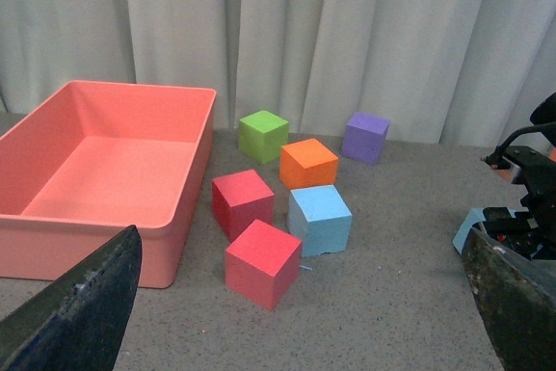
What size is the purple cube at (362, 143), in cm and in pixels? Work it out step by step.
True span ≈ 8.1 cm
Opposite edges: (358, 160), (370, 115)
Span in the image = √((370 - 358)² + (160 - 115)²) = 47 px
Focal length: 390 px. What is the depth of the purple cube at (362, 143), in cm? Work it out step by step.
Distance from the camera = focal length × true span / span in the image = 390 × 8.1 / 47 = 67.2 cm
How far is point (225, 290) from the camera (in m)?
0.425
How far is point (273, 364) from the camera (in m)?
0.357
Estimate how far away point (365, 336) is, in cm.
38.7
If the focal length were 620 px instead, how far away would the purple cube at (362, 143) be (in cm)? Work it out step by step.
Distance from the camera = focal length × true span / span in the image = 620 × 8.1 / 47 = 106.9 cm
